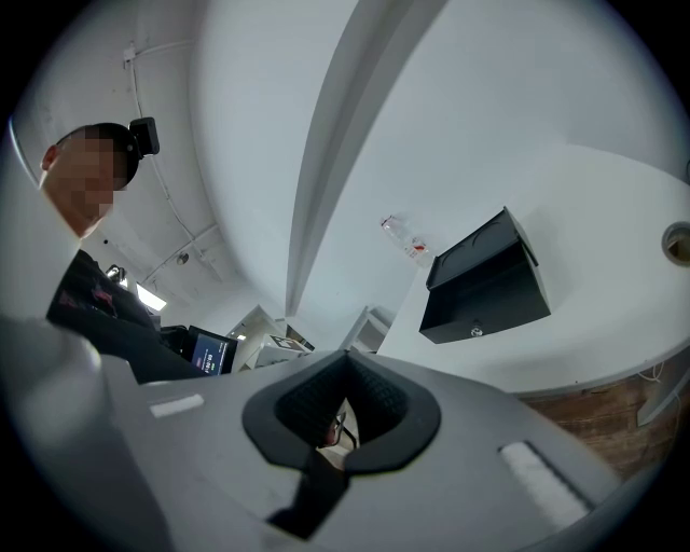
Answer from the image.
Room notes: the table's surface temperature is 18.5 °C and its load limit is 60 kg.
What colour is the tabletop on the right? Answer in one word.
White

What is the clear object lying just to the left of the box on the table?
It is a clear plastic bottle.

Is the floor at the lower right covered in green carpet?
No, it looks like brown wood.

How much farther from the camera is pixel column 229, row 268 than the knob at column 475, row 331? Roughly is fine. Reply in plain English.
Estimated 110 inches.

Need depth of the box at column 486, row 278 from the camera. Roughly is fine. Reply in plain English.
Depth: 11 inches.

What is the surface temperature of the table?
The table's surface temperature is 18.5 °C.

